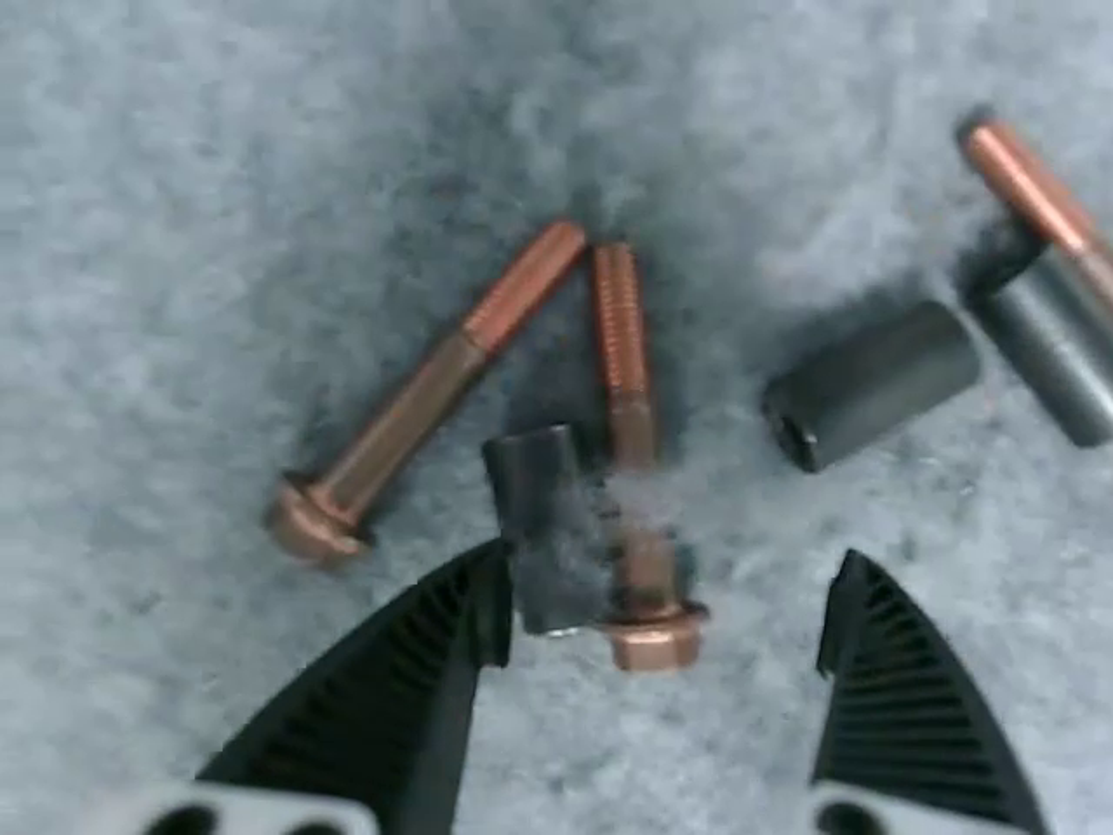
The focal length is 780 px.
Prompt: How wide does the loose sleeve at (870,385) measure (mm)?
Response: 18 mm

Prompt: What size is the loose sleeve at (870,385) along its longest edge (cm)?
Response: 3.9 cm

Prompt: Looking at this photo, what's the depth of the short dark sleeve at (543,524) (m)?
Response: 0.135 m

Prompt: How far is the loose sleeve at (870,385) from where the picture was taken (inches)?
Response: 5.4 in

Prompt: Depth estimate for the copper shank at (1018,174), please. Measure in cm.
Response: 14.5 cm

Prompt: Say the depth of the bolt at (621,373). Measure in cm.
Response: 14.1 cm

